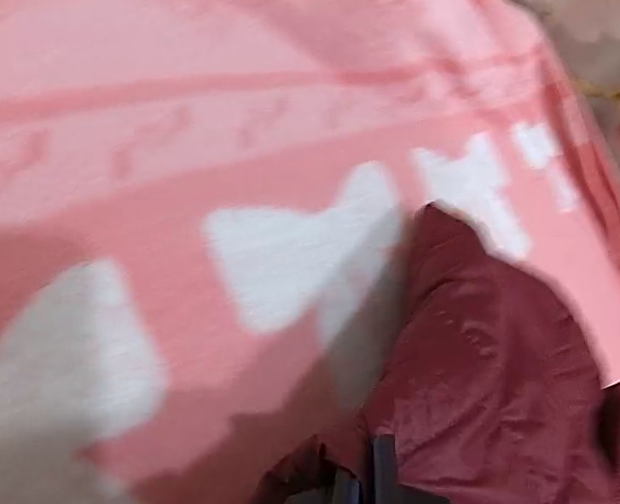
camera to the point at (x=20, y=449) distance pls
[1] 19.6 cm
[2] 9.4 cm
[2] 9.4 cm
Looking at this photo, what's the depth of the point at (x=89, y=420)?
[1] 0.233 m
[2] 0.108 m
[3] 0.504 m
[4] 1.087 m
[2] 0.108 m
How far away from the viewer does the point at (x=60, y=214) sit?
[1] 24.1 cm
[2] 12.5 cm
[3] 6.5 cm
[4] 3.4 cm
[2] 12.5 cm
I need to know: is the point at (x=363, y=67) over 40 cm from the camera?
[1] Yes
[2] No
[2] No
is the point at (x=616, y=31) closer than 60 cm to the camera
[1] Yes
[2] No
[1] Yes
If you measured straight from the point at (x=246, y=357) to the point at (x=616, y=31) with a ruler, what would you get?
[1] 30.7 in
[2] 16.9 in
[2] 16.9 in
